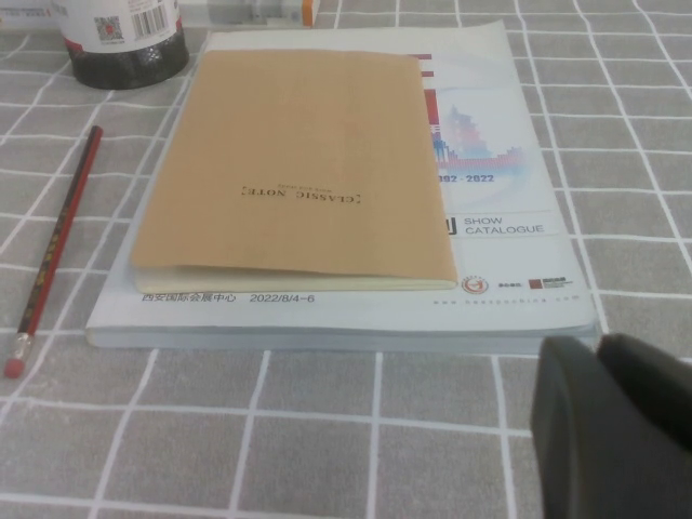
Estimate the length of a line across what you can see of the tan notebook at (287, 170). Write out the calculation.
Physical size ≈ 14.3 cm
Edges: (159, 172), (436, 168)
Apparent size = √((436 - 159)² + (172 - 168)²) = 277 px
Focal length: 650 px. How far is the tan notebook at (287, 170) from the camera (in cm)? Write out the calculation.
Distance = focal length × physical size / apparent size = 650 × 14.3 / 277 = 33.6 cm
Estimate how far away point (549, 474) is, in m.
0.106
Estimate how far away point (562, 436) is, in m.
0.102
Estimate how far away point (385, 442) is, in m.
0.247
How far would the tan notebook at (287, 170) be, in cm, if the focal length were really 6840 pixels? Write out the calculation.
Distance = focal length × physical size / apparent size = 6840 × 14.3 / 277 = 353.1 cm
